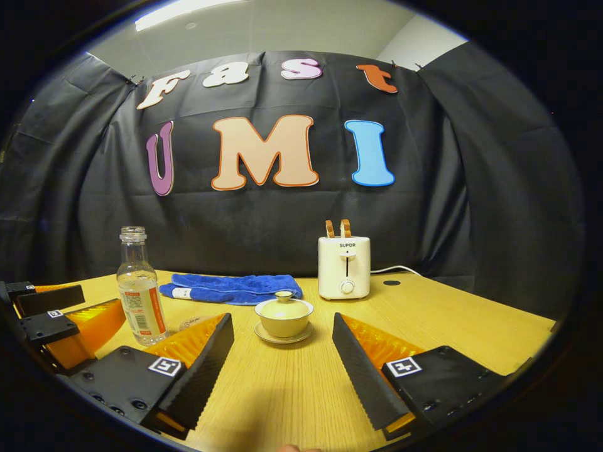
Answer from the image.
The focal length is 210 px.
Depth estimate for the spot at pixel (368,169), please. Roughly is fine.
66 cm.
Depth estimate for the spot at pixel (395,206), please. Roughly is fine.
66 cm.
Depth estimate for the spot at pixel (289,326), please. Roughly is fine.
25 cm.
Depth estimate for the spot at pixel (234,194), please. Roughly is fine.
64 cm.
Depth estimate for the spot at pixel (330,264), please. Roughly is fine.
45 cm.
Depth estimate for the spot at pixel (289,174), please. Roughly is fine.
65 cm.
